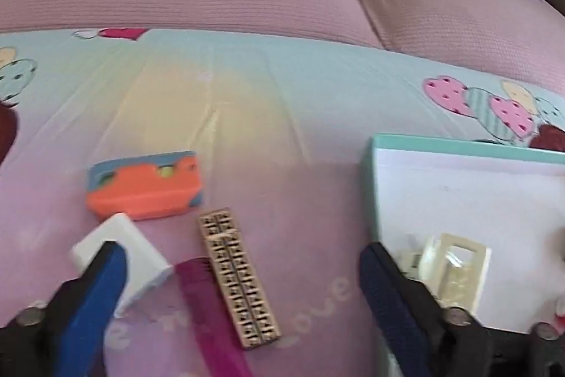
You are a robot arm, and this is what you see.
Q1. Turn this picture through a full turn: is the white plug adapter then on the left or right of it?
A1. Left.

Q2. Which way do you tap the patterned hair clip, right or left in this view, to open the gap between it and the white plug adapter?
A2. Right.

